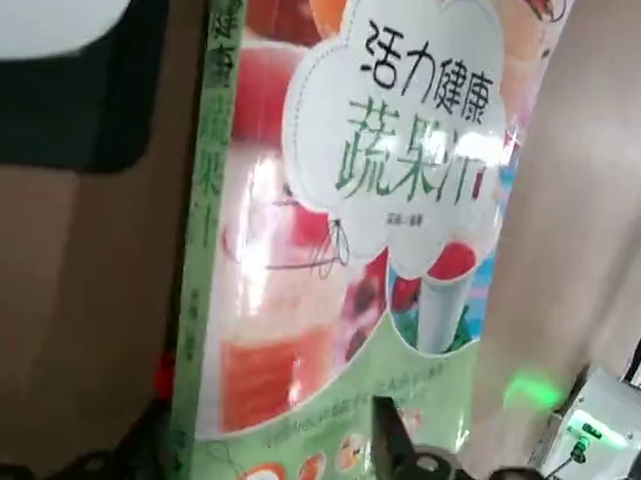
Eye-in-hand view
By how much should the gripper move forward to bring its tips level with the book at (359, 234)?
0.6 cm.
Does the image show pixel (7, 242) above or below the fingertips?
Above.
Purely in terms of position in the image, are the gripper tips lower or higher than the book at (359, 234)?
Lower.
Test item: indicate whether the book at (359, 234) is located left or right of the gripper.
Right.
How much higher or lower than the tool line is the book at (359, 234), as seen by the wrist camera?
Up: 6.0 cm.
